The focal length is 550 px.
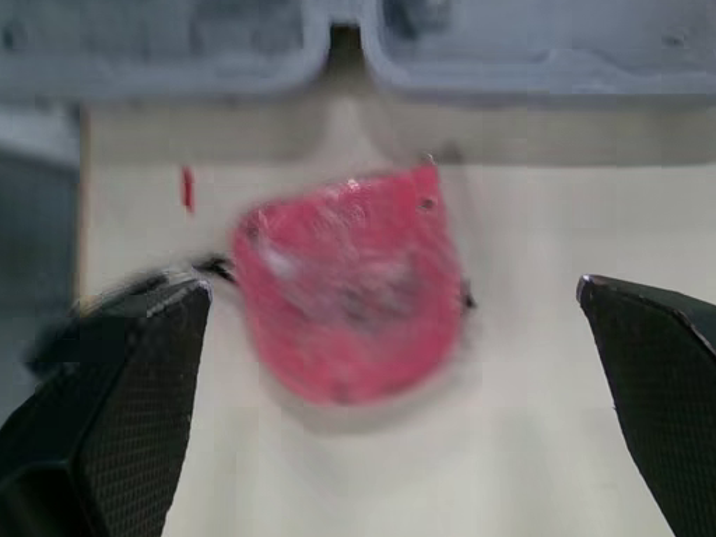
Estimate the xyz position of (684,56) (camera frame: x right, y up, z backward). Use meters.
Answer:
(0.091, 0.059, -0.151)

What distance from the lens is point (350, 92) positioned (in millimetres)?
152

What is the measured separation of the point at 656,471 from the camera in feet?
0.264

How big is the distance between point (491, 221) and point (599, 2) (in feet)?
0.233

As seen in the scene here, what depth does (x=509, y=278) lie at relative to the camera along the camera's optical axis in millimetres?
152

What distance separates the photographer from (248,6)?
0.146 metres

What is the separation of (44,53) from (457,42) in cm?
11.2

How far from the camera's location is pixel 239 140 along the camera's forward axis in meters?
0.151

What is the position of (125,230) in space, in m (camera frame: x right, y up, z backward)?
(-0.063, 0.011, -0.148)

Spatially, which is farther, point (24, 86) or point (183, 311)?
point (24, 86)

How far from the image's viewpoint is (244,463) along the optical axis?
145 millimetres

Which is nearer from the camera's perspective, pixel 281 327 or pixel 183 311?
pixel 183 311

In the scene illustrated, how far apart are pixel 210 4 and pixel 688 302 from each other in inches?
5.32

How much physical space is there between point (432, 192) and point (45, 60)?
0.108m

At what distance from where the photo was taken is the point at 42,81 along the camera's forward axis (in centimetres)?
13.4

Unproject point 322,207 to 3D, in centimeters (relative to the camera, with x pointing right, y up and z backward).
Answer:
(-0.9, 1.6, -14.0)

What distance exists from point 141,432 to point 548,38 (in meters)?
0.142

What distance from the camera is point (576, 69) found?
0.467ft

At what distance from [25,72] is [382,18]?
9.2cm

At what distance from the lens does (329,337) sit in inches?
5.49

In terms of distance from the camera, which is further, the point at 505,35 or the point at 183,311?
the point at 505,35
